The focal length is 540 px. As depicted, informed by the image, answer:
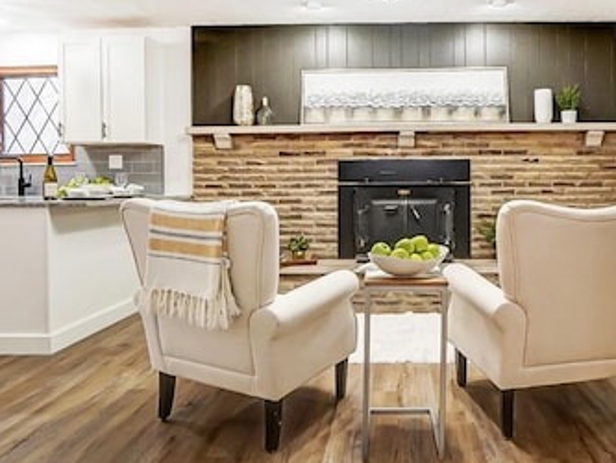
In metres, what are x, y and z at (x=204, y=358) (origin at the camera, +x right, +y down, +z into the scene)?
(-0.38, 0.48, 2.26)

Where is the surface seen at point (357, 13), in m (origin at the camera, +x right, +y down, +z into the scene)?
(0.45, -1.90, 4.50)

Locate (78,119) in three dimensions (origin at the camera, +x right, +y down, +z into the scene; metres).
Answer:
(-1.94, -1.00, 5.01)

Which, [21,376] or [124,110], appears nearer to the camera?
[21,376]

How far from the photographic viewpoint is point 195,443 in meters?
2.24

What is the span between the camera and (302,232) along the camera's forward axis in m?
5.07

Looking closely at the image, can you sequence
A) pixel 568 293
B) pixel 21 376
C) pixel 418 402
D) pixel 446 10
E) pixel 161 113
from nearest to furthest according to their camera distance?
pixel 568 293
pixel 418 402
pixel 21 376
pixel 446 10
pixel 161 113

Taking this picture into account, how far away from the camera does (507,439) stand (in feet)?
6.71

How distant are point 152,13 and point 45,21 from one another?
990mm

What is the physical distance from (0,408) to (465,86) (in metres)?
3.98

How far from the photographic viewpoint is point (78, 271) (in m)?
3.79

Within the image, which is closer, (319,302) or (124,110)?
(319,302)

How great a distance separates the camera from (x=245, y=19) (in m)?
4.83

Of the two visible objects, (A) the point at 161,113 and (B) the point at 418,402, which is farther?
(A) the point at 161,113

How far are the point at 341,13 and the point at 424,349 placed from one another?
9.64 feet

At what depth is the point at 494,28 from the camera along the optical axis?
461cm

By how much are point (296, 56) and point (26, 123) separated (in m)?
2.60

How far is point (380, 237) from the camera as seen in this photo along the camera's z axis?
194 inches

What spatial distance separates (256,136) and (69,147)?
5.67 ft

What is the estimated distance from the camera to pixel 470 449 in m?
2.00

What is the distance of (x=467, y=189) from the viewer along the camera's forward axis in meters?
4.76

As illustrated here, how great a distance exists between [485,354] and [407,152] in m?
2.96

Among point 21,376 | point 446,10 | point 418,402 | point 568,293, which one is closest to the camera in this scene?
point 568,293
